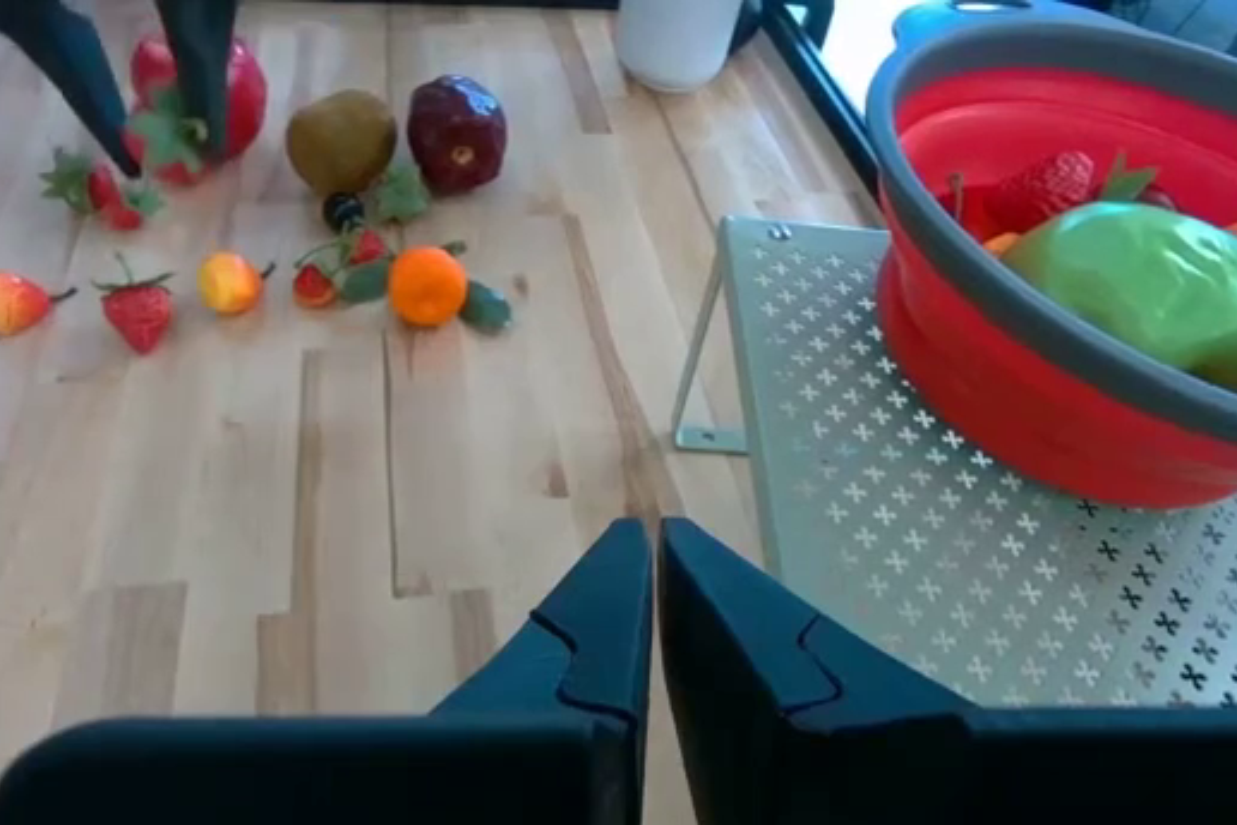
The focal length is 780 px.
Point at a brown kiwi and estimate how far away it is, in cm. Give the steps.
Position in the image: (341, 133)
Opposite edges: (303, 178), (379, 102)
Size in pixels = sqrt((379 - 303)^2 + (178 - 102)^2) = 107 px
True size ≈ 6.8 cm
Depth = focal length * true size / size in pixels = 780 * 6.8 / 107 = 49.6 cm
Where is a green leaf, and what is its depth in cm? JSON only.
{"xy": [485, 312], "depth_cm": 44.9}
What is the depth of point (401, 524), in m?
0.369
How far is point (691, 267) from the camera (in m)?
0.505
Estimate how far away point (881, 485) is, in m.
0.245
